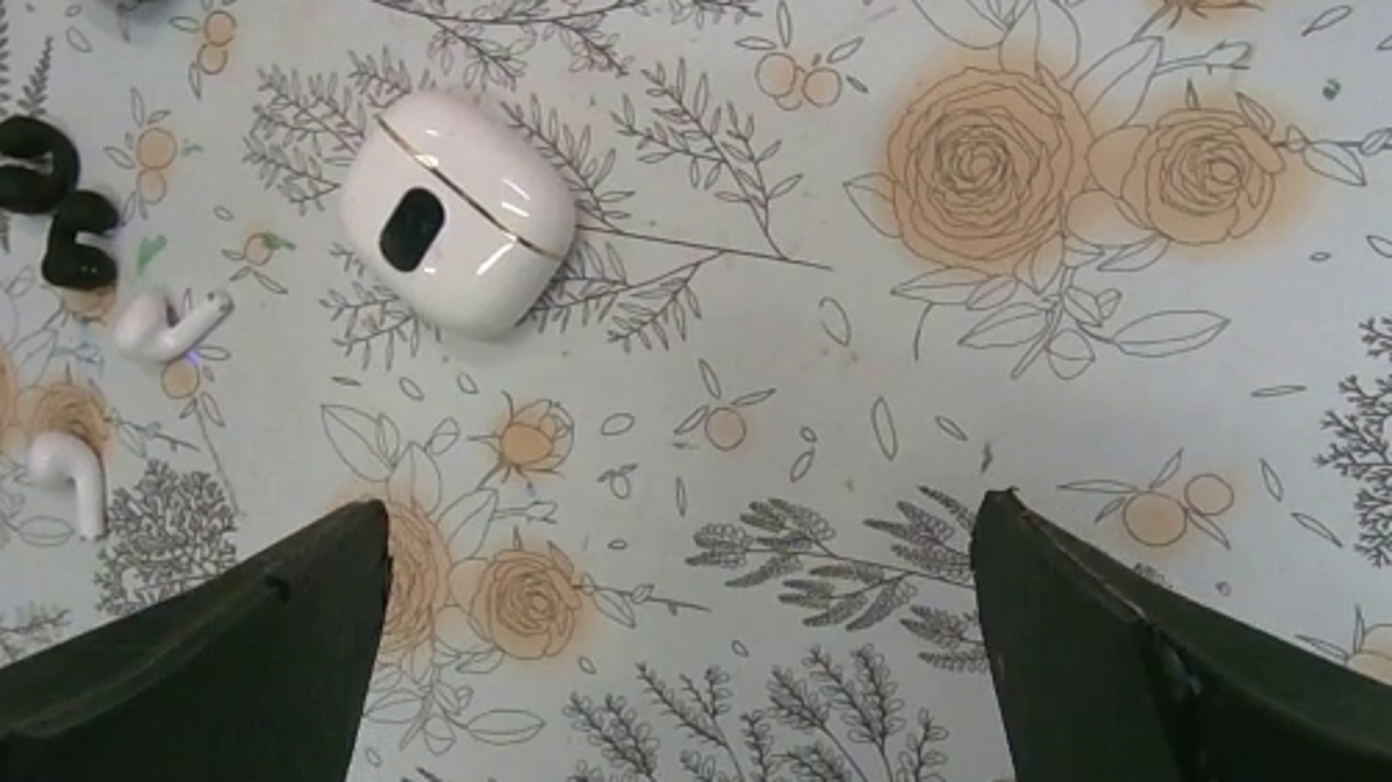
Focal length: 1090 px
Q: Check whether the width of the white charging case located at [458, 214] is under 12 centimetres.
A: Yes
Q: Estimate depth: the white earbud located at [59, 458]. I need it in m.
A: 0.291 metres
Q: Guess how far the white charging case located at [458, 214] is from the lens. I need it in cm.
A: 23.3 centimetres
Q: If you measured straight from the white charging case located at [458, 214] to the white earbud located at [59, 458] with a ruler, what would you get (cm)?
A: 14.5 centimetres
